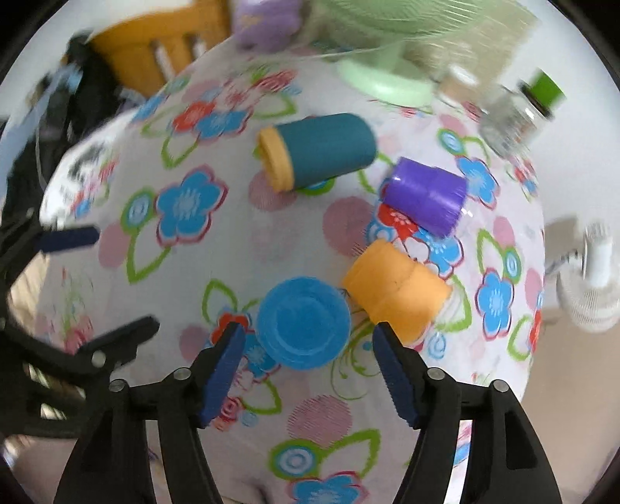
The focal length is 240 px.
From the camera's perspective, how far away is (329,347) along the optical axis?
0.419 ft

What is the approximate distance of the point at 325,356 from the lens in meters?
0.127

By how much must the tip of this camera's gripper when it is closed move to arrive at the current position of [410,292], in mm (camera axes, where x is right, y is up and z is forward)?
(70, 17, 26)

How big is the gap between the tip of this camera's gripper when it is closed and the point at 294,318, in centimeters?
1.1

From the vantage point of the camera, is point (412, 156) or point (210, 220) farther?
point (412, 156)

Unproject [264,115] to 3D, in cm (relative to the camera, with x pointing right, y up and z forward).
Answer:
(-5.6, 19.2, 26.1)

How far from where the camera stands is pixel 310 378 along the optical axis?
0.195 metres

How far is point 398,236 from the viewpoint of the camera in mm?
230

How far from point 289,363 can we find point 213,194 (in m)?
0.189

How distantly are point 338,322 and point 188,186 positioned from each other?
21.6 centimetres

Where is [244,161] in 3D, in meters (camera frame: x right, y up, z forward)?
(-0.071, 0.116, 0.242)

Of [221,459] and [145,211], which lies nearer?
[221,459]

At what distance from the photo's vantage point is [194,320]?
0.200 meters

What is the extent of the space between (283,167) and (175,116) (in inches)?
8.99

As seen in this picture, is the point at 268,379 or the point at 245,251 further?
the point at 245,251

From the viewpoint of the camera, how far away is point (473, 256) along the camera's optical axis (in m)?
0.232

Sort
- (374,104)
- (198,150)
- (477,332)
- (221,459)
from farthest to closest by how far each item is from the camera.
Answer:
1. (374,104)
2. (198,150)
3. (477,332)
4. (221,459)

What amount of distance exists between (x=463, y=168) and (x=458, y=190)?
0.141 m

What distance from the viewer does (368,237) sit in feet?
0.750

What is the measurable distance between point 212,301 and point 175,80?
15.72 inches

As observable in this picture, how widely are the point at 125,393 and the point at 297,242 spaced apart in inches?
7.36

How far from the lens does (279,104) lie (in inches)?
10.52

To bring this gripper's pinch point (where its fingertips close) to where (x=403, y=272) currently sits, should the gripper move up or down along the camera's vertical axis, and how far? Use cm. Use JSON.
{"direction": "up", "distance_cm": 3.1}

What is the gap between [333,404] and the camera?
0.190 metres

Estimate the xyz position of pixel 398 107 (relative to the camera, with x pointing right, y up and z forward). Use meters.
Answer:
(0.135, 0.236, 0.282)

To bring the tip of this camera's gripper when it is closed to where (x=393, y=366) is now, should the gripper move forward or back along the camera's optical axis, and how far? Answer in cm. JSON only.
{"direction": "back", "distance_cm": 4.3}

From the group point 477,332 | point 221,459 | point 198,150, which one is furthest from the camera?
point 198,150
